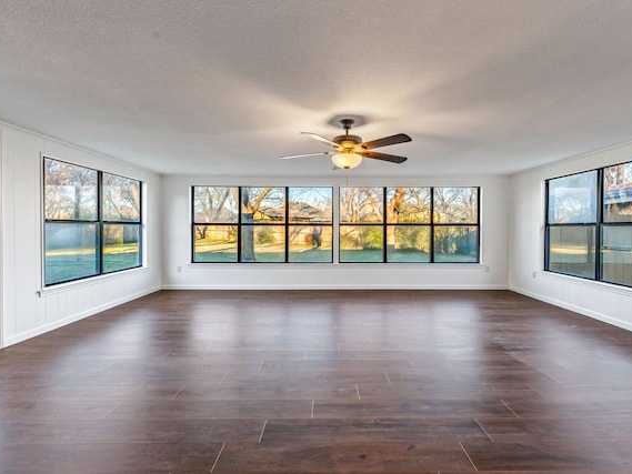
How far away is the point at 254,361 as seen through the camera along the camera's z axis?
3.15 m

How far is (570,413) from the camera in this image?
2177mm

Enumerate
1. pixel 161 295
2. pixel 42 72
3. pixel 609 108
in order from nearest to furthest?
pixel 42 72 < pixel 609 108 < pixel 161 295

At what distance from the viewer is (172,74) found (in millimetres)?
2406

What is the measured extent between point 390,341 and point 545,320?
2.49 m

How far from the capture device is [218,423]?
216cm

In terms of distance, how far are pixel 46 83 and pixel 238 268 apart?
4.78 metres

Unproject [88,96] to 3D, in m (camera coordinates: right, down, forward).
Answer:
(-1.88, -1.17, 2.81)

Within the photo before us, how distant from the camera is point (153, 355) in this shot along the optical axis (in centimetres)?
333

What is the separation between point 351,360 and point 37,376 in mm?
2707

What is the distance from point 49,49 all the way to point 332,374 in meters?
3.03

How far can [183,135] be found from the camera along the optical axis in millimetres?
3996

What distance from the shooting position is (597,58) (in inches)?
80.6

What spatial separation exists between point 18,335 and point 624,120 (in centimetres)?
686

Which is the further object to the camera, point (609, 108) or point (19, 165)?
point (19, 165)

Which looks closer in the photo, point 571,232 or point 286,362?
point 286,362

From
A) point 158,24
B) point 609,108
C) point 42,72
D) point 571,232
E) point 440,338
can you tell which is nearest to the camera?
point 158,24

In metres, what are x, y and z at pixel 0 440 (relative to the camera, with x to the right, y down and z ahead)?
(-1.87, 1.20, 2.03)

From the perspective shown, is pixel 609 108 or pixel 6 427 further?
pixel 609 108

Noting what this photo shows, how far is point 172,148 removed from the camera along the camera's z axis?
15.1 ft

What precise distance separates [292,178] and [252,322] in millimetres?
3422

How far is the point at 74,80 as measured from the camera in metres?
2.52

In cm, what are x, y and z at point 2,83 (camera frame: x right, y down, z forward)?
(-238, -117, 260)
